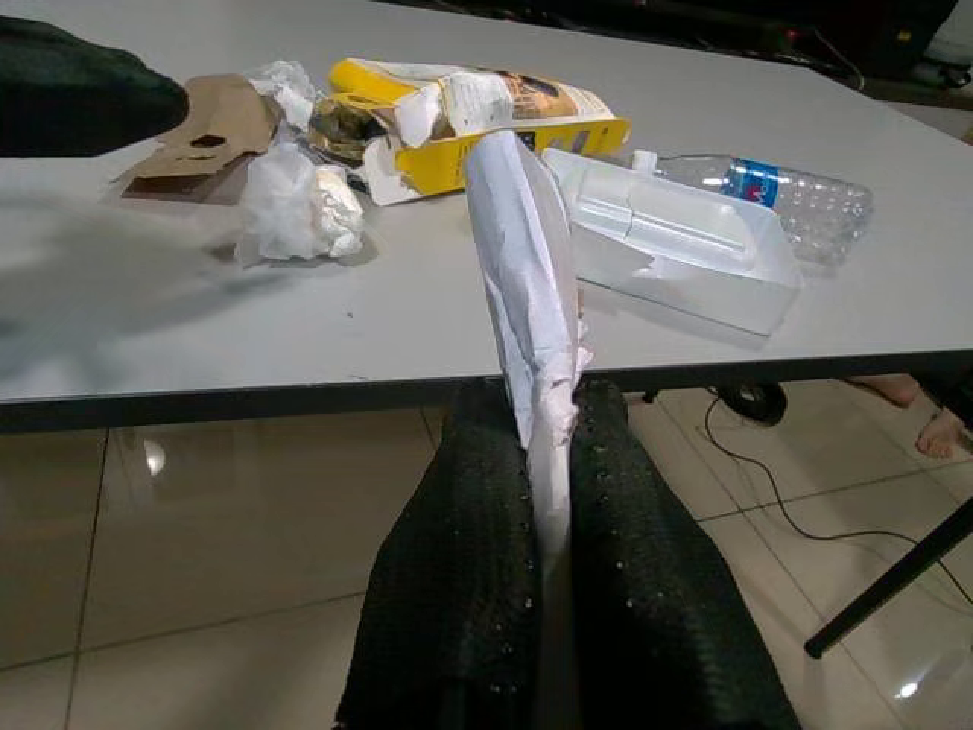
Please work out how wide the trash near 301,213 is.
1.9 inches.
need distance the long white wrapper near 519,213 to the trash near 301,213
7.9 inches.
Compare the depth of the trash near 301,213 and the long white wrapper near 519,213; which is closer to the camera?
The long white wrapper.
